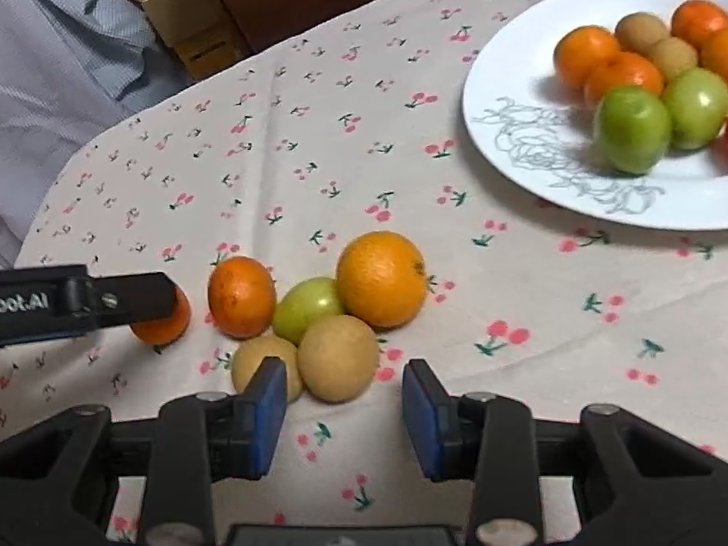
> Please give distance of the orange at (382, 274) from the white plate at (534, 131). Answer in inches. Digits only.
3.8
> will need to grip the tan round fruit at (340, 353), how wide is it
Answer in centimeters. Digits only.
2.7
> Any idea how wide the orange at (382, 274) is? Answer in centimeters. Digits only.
3.1
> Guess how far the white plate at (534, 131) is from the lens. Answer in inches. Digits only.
8.9
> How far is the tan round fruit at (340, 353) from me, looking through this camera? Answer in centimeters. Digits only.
17.9
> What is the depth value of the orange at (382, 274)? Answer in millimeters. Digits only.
186
